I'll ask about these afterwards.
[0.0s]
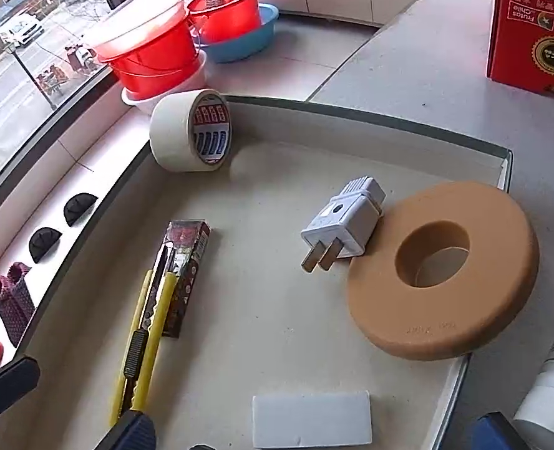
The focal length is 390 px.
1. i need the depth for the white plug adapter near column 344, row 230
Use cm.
The estimated depth of the white plug adapter near column 344, row 230 from the camera is 16.3 cm.
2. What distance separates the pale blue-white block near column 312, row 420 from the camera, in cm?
Measured from the camera, the pale blue-white block near column 312, row 420 is 14.0 cm away.
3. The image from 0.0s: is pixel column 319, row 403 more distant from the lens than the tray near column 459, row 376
Yes
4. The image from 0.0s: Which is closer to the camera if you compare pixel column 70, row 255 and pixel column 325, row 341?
Between pixel column 70, row 255 and pixel column 325, row 341, the one more in the foreground is pixel column 325, row 341.
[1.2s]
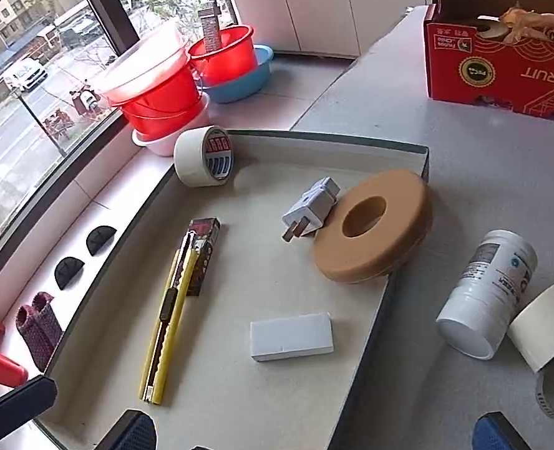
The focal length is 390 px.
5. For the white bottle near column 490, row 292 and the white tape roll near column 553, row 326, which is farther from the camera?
For the white bottle near column 490, row 292 versus the white tape roll near column 553, row 326, the deeper object is the white bottle.
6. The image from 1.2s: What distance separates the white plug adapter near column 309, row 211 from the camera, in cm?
The white plug adapter near column 309, row 211 sits 25.1 cm from the camera.
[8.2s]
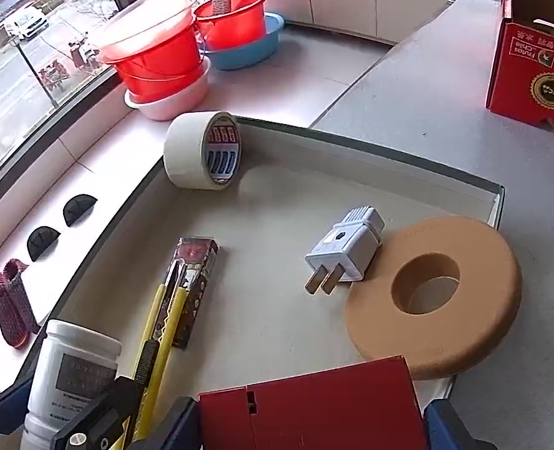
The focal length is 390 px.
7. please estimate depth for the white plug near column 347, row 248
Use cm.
The depth of the white plug near column 347, row 248 is 17.7 cm.
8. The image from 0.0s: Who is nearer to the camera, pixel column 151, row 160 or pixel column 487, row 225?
Measured from the camera, the closer of pixel column 151, row 160 and pixel column 487, row 225 is pixel column 487, row 225.
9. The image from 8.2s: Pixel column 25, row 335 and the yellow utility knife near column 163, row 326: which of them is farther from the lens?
Comparing the yellow utility knife near column 163, row 326 and pixel column 25, row 335, the more distant object is pixel column 25, row 335.
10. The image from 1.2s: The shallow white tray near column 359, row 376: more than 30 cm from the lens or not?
No
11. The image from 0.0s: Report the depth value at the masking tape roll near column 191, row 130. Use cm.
The picture puts the masking tape roll near column 191, row 130 at a depth of 21.1 cm.
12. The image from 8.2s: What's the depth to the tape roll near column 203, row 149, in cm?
Along the camera's viewing axis, the tape roll near column 203, row 149 is 22.3 cm out.
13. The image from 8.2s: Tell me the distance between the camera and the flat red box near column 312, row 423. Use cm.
The flat red box near column 312, row 423 lies at roughly 9.9 cm from the camera.
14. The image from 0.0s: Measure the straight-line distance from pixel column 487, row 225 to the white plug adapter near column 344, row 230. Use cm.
The white plug adapter near column 344, row 230 lies at a distance from pixel column 487, row 225 of about 6.0 cm.
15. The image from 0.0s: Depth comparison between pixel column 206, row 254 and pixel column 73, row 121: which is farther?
When pixel column 206, row 254 and pixel column 73, row 121 are compared by camera distance, the farther is pixel column 73, row 121.
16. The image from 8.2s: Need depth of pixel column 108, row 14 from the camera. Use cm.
The range from the camera to pixel column 108, row 14 is 123.2 cm.
